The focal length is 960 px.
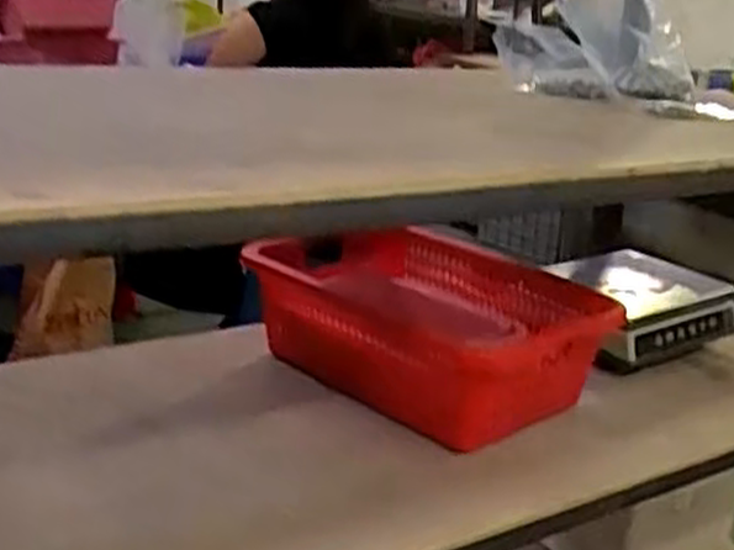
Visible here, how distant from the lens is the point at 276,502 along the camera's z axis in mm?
1031

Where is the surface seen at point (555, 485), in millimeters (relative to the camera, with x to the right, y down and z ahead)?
(207, 231, 1040)

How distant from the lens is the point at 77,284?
2.15 metres

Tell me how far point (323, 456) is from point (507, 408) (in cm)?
22.4

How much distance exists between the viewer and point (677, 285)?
144.0 centimetres

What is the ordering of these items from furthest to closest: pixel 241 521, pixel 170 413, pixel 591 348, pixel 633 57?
1. pixel 633 57
2. pixel 170 413
3. pixel 591 348
4. pixel 241 521

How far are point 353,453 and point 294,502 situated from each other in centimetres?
12.6

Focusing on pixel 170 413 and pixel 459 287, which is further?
pixel 459 287

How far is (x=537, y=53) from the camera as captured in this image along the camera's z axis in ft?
4.88

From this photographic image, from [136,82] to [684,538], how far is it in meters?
1.08

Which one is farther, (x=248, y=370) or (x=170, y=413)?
(x=248, y=370)

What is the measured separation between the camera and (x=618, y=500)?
1.07 metres

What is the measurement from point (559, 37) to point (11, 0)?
1.39 m

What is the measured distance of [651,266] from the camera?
1.55 meters

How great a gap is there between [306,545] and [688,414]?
0.61m

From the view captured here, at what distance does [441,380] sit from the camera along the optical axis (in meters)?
1.12

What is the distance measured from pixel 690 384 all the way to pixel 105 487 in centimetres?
82.7

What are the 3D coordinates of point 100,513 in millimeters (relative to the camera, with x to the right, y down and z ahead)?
(-275, 247, 1005)

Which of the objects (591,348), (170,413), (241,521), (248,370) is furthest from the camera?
(248,370)

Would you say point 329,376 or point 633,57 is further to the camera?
point 633,57

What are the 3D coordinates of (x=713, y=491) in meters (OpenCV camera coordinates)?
(0.561, 0.350, 1.513)

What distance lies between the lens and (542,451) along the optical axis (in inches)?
44.42

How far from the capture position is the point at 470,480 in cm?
104.7
